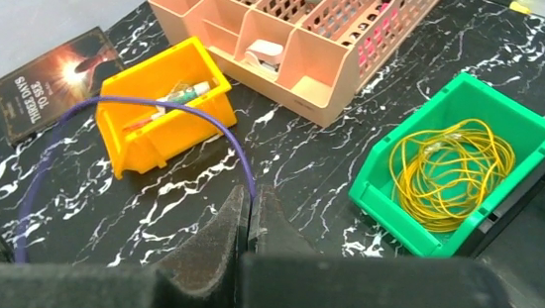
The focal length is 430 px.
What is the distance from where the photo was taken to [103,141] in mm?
619

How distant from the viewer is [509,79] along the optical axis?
21.53 inches

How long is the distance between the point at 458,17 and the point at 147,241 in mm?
533

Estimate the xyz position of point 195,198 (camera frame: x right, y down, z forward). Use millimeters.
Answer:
(-95, 55, 536)

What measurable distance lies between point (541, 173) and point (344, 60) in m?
0.24

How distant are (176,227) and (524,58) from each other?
0.50 m

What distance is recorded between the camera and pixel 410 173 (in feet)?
1.58

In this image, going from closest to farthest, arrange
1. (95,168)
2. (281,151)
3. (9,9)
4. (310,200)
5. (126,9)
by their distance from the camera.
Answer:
(310,200)
(281,151)
(95,168)
(9,9)
(126,9)

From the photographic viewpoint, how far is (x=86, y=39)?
0.73 metres

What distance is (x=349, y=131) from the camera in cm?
55.0

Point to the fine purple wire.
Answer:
(132, 101)

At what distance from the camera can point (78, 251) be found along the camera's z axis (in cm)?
52.7

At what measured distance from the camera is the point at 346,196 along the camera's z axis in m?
0.50

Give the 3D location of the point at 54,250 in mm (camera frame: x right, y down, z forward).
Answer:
(-270, 119, 534)

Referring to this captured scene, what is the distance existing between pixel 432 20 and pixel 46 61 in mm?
626

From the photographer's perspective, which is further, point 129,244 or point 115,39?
point 115,39

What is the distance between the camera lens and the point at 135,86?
0.59 meters

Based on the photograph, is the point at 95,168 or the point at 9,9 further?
the point at 9,9
